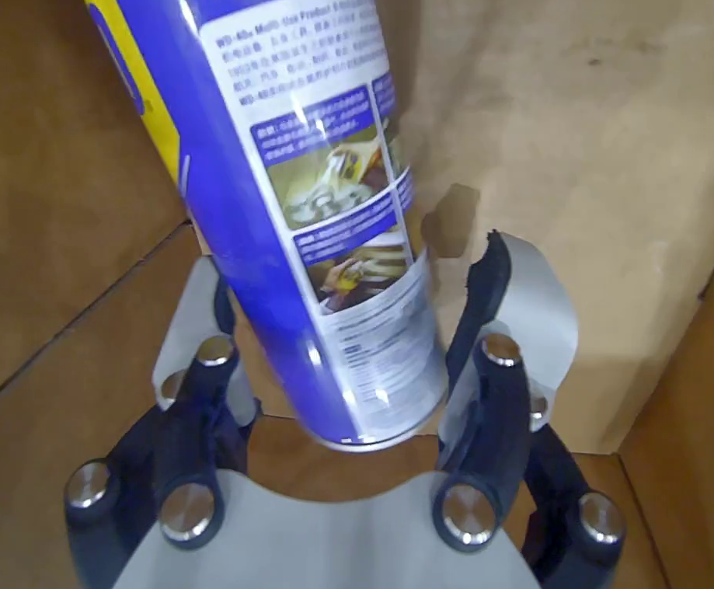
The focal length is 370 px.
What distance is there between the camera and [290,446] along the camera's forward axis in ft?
0.774

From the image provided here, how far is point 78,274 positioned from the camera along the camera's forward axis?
0.109 meters

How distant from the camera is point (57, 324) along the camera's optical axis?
0.103m

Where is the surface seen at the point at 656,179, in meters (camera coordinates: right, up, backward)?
(0.104, 0.039, -0.124)

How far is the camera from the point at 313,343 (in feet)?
0.317

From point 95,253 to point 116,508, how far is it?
0.262ft

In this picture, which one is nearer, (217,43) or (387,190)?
(217,43)

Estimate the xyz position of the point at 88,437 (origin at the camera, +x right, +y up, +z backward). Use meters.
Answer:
(-0.087, -0.047, -0.119)

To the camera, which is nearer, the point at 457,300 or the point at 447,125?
the point at 447,125

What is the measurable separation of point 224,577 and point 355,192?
0.070m

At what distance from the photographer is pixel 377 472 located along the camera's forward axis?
223 millimetres

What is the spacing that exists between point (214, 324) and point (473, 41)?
0.113 metres

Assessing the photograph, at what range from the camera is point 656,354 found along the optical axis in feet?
0.555

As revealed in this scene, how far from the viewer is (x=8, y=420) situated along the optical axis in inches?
3.57

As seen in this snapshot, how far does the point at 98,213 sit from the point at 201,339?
0.064m

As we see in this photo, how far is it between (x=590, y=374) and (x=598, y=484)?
74 mm

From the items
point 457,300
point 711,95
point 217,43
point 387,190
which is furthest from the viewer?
point 457,300

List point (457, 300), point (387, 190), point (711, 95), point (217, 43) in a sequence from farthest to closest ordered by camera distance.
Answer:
point (457, 300)
point (711, 95)
point (387, 190)
point (217, 43)

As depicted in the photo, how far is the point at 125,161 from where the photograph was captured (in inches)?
4.80

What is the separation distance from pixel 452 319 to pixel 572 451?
0.121 meters

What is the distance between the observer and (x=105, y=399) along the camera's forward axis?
0.409 ft

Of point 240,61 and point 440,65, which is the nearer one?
point 240,61

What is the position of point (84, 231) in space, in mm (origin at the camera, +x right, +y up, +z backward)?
(-85, 19, -109)
